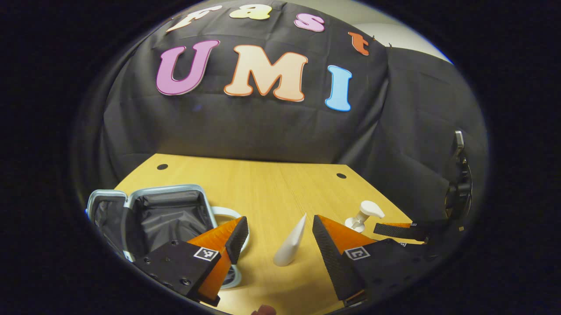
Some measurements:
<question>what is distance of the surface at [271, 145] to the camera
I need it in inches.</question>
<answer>The camera is 26.4 inches from the surface at [271, 145].</answer>
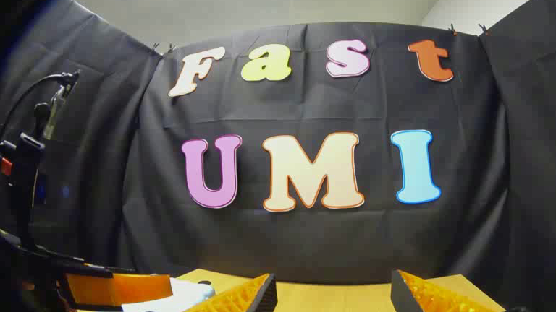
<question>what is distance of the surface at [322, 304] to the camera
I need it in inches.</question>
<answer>The camera is 23.3 inches from the surface at [322, 304].</answer>
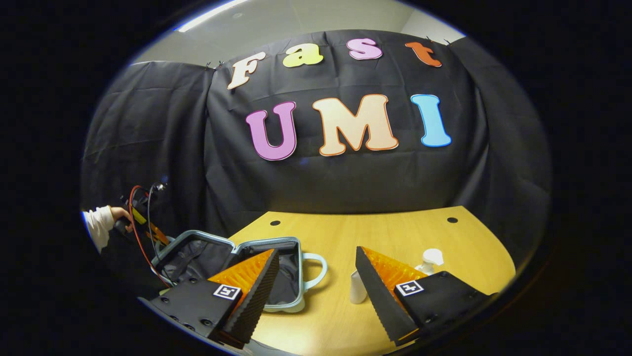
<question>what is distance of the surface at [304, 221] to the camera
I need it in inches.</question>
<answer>The camera is 31.9 inches from the surface at [304, 221].</answer>
